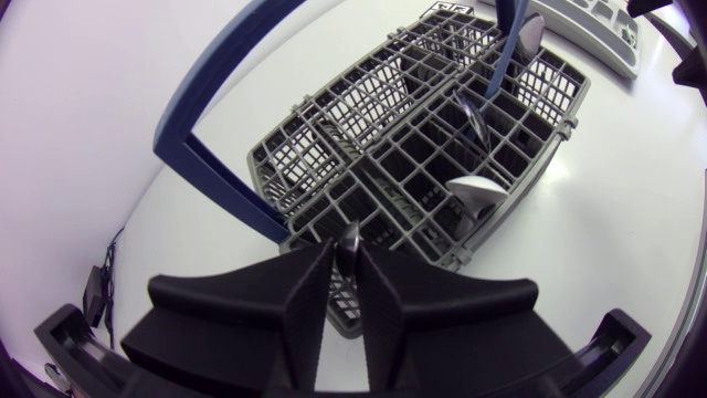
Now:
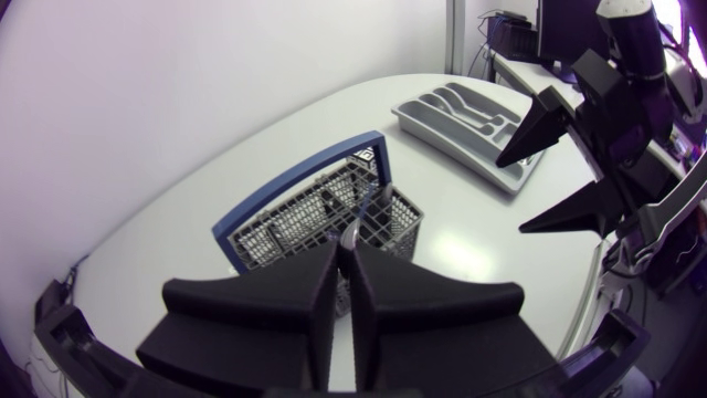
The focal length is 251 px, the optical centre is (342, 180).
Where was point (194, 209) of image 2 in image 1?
[224, 142]
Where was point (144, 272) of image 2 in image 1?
[173, 237]
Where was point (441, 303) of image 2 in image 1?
on the gripper
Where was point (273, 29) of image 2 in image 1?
out of view
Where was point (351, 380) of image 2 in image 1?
hidden
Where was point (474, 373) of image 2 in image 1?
on the gripper
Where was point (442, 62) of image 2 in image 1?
out of view
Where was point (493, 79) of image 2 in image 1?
out of view
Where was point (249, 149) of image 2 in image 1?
[283, 56]
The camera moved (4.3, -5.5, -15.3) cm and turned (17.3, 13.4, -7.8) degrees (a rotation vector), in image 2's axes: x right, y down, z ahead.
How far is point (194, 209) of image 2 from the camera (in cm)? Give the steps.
In image 1: (224, 142)
Lens distortion: too large to triangulate
Estimated depth ~ 52.6 cm
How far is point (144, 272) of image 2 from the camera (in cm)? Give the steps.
In image 1: (173, 237)
Lens distortion: too large to triangulate
Estimated depth ~ 40.8 cm
